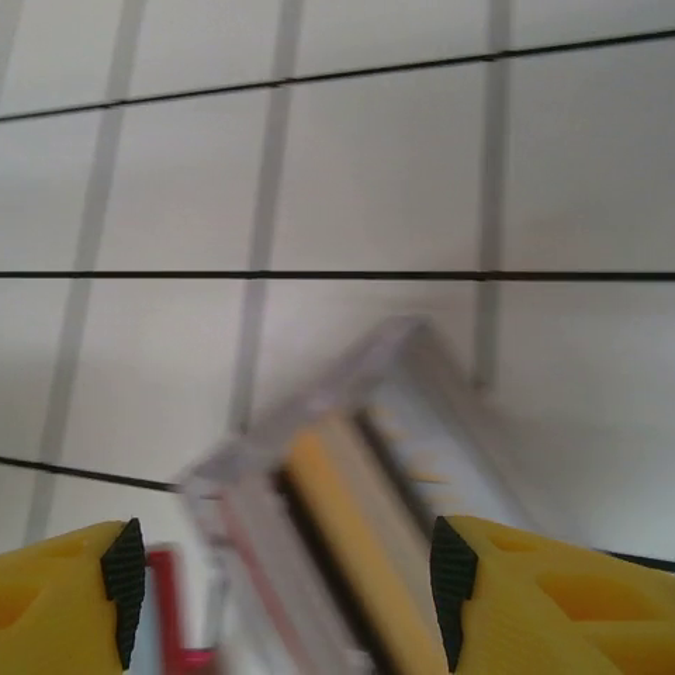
What's the straight-line gap from fingertip to the yellow card at column 349, row 543, in millimeters? Number only.
77
fingertips—the box at column 364, row 478 distance, in millimeters? Number only.
71
